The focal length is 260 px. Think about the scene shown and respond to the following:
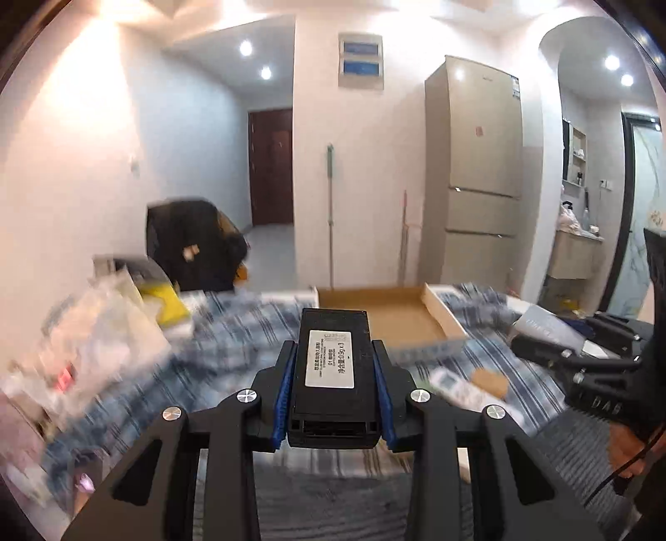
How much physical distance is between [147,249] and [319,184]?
4.028 ft

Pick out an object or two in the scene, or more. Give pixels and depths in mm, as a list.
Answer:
- plaid cloth (233, 333): 393 mm
- white label (333, 375): 95 mm

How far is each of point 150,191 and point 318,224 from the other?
1.47m

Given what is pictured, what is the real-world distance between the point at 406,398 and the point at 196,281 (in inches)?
61.31

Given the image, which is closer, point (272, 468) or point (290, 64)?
point (272, 468)

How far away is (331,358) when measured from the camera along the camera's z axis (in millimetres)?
102

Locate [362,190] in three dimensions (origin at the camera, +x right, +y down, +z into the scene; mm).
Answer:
(208, -626, 1693)

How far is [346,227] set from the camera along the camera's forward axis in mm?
1795

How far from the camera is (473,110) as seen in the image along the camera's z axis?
100.9cm

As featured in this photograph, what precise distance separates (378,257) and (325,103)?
1190 millimetres

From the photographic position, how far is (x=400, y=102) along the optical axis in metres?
1.42

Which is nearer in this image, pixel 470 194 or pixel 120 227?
pixel 470 194

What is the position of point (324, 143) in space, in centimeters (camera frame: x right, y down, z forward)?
(-5.9, -94.1, 157.2)

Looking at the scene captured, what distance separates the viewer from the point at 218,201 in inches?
118.36

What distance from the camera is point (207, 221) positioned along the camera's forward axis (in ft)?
4.44

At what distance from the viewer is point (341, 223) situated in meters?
1.79

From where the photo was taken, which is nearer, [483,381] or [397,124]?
[483,381]

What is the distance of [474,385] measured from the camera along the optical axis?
0.30 meters
